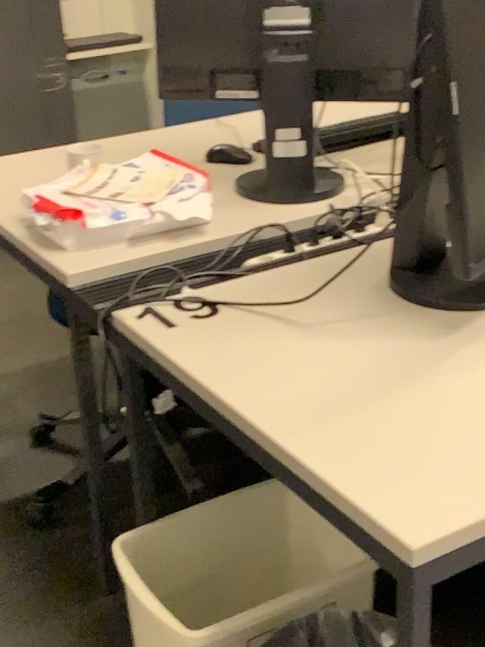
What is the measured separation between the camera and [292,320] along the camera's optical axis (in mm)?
1789

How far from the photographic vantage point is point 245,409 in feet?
4.99

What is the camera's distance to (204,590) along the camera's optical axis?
2022 millimetres

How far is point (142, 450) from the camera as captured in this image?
7.48 ft

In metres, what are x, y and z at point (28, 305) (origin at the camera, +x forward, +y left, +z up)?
(3.68, 0.71, 0.06)

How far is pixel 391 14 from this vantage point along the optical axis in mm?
2300

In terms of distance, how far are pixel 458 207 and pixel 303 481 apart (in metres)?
0.53

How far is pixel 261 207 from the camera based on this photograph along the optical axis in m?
2.31

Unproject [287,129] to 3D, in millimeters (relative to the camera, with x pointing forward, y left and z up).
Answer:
(2299, -94, 407)

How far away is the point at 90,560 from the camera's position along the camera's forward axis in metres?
2.41

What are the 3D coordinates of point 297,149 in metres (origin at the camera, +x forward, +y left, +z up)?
(2.45, -0.12, 0.39)

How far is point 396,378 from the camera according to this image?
1597 millimetres

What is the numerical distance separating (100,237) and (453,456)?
0.95 m

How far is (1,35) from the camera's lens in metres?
4.91
